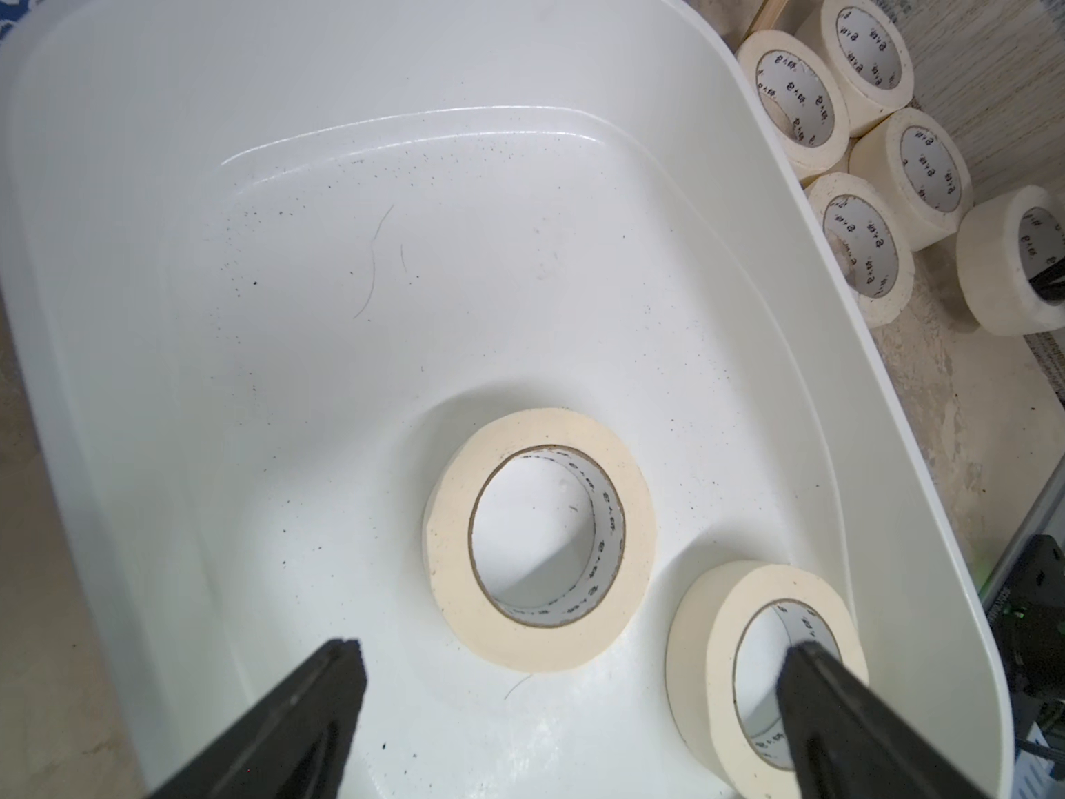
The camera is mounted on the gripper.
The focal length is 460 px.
1. Check whether the width of the art tape roll seen at (553, 635) is under 0.2 m. Answer in JSON.
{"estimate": true}
2. So how far away from us is the removed roll seen at (866, 239) in this picture (m)? Answer in JSON.
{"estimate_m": 0.385}
